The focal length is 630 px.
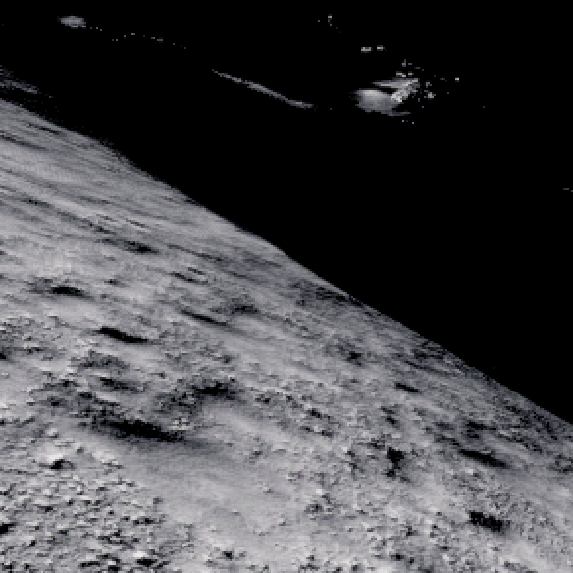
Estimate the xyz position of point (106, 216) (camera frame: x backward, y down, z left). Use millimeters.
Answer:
(-12141, -1406, 3632)

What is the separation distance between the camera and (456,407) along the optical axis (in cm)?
1144

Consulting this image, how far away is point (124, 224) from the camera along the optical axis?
12.3 m

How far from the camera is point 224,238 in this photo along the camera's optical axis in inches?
604

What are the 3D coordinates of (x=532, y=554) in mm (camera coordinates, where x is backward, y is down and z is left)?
(-6639, 2525, -2281)

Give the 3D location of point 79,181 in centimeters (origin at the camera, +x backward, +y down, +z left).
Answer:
(-1381, -243, 480)

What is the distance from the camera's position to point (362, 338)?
13075mm

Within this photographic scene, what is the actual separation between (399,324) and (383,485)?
979cm

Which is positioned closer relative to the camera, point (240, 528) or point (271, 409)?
point (240, 528)

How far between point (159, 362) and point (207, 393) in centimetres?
59

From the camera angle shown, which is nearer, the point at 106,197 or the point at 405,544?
the point at 405,544

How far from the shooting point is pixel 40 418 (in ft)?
13.7

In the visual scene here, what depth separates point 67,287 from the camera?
7087 millimetres

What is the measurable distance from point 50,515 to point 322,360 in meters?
6.89

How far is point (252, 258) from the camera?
14.9 m

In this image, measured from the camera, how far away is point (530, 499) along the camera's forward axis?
8.47m

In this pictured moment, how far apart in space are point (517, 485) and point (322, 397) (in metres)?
2.78

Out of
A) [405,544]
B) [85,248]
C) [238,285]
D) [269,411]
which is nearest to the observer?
[405,544]

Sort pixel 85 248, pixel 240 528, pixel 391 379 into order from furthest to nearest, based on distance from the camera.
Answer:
pixel 391 379
pixel 85 248
pixel 240 528

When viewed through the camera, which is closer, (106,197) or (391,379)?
(391,379)

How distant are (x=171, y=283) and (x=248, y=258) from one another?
5044mm

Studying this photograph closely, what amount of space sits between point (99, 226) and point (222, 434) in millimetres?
6649

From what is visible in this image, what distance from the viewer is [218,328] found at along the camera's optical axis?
873 centimetres
